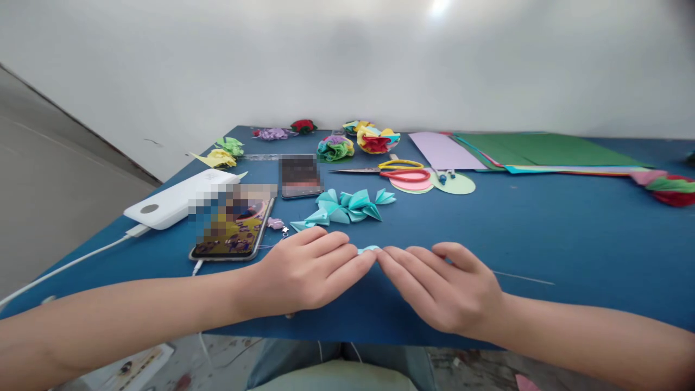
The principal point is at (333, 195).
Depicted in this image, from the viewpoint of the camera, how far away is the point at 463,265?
0.13 meters

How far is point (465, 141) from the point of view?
472 mm

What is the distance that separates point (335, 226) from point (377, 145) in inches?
10.13

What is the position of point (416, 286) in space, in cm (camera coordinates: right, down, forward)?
(6.3, 9.2, 13.1)

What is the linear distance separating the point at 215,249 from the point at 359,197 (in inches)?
8.34

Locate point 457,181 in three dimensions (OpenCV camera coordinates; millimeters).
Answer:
(251, -37, 347)

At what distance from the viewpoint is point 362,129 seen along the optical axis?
395 mm

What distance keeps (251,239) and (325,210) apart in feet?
0.37

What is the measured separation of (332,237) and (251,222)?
15.4cm

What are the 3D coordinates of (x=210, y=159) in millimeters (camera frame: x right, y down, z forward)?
(-241, -94, 337)

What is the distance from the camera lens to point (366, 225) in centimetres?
25.9

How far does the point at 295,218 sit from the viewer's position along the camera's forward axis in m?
0.27

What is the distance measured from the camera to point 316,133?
1.762 ft

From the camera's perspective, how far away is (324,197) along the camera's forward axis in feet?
0.91

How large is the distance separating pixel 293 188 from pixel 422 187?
0.801 ft

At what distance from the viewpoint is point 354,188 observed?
31.7 centimetres

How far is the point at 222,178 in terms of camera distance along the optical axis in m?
0.30
